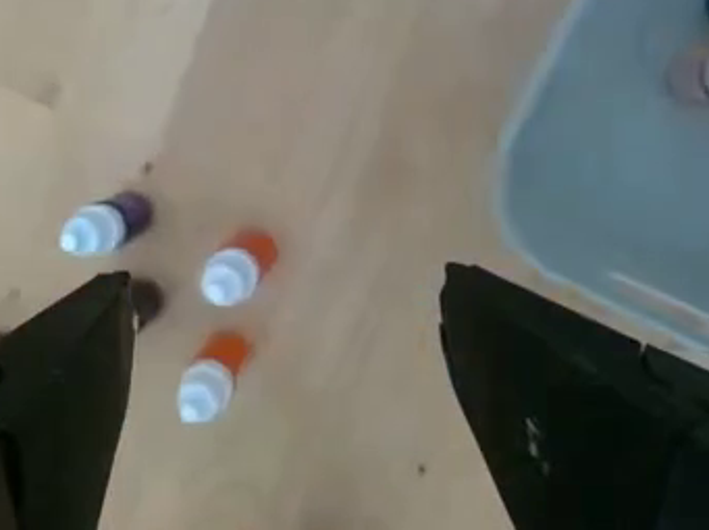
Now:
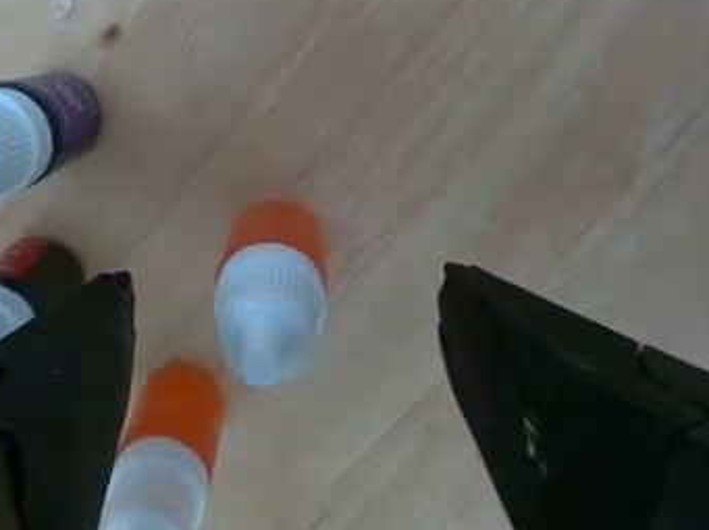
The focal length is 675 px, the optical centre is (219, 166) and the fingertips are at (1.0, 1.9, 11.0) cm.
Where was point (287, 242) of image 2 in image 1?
[240, 242]
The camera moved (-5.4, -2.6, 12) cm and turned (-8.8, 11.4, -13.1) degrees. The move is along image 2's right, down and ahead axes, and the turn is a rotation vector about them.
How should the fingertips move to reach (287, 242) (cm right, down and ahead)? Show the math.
Match in image 1: (240, 242)
Lens distortion: small
Corrected for the turn = (240, 242) rotated by (8.8, -11.4, 13.1) degrees = (100, 126)
Disparity in x = 100 − 287 = -187 px
Pixels from centre = 100 − 219 = -119 px
Depth = (focal length × move right − pixels from centre × move ahead) / disparity = (675 × (-5.4) − (-119) × 12) / (-187) = (-3645 − (-1428)) / (-187) = -2217 / (-187) = 11.9 cm
Right of the camera = (x − centre x) × depth / focal length = (287 − 219) × 11.9 / 675 = 1.2 cm
Down from the camera = (y − centre y) × depth / focal length = (242 − 166) × 11.9 / 675 = 1.3 cm
From the fingertips = (right, down, depth) − fingertips = (1.2, 1.3, 11.9) − (1.0, 1.9, 11.0) = (0.2, -0.6, 0.9) cm
Between the fingers? maybe
